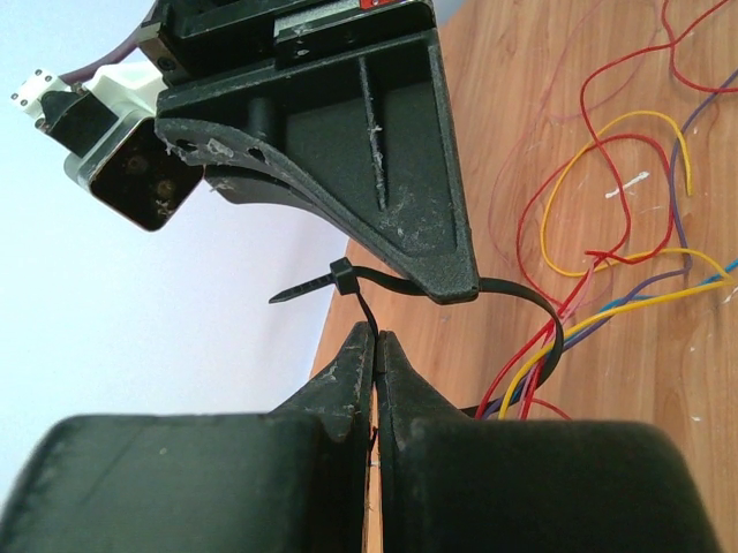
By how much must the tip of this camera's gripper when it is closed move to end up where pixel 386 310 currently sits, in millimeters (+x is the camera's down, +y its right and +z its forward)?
(12, 12, 306)

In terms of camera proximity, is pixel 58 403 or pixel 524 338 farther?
pixel 58 403

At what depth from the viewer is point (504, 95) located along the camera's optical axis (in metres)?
0.41

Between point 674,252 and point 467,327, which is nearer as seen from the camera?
point 674,252

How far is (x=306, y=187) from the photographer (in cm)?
13.8

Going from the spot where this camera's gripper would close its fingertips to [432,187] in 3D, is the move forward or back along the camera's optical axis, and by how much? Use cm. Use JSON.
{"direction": "back", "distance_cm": 2.2}

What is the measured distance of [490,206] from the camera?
36.4 centimetres

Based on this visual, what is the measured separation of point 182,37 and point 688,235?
23.1cm

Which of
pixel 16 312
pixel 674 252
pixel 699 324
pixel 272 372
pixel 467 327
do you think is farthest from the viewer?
pixel 272 372

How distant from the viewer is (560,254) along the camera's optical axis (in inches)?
11.00

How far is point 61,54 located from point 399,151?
21.70 inches

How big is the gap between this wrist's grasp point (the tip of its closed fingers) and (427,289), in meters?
0.04

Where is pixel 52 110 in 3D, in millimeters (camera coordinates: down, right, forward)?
(-64, -122, 167)

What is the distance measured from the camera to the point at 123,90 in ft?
0.58

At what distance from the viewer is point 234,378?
1.815ft

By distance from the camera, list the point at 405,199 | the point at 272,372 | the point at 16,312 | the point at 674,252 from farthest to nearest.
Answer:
the point at 272,372 > the point at 16,312 > the point at 674,252 > the point at 405,199

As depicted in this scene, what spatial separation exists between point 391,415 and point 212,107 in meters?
0.12

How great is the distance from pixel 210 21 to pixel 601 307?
0.730ft

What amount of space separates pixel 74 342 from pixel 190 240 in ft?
0.56

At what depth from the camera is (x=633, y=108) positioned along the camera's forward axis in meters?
0.27

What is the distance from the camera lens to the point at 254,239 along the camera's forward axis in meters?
0.59

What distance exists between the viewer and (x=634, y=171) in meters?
0.25

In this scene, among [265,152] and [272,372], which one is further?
[272,372]

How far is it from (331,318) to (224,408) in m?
0.17

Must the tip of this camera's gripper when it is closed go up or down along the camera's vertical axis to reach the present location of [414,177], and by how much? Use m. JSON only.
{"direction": "up", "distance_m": 0.048}

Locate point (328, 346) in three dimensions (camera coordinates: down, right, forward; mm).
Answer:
(80, -59, 553)

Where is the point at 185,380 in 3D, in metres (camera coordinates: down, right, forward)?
(0.118, -0.224, 0.527)
